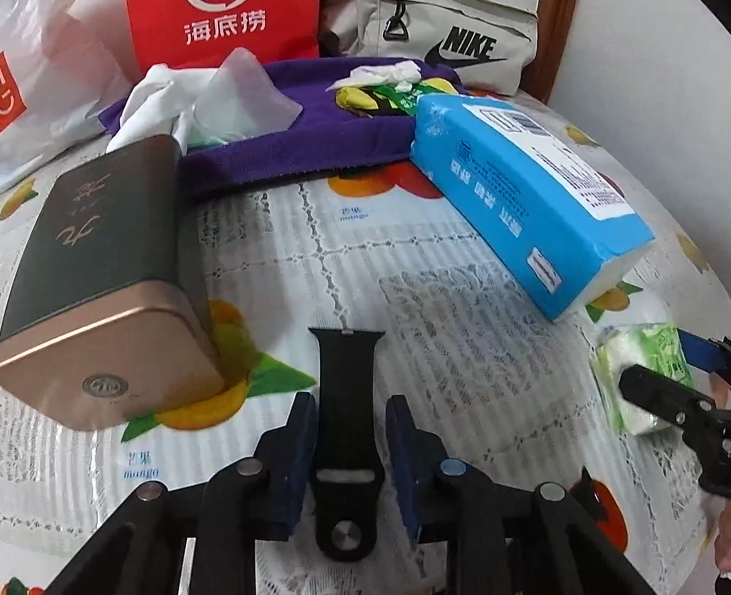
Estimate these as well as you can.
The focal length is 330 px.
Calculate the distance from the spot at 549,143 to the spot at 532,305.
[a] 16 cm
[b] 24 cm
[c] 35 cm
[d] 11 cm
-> [d]
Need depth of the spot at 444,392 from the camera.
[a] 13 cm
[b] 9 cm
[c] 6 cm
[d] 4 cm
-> [a]
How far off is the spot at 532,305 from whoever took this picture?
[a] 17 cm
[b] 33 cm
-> [a]
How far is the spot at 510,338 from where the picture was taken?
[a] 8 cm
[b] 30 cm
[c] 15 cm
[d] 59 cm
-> [c]
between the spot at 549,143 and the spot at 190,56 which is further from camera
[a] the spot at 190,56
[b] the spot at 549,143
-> [a]
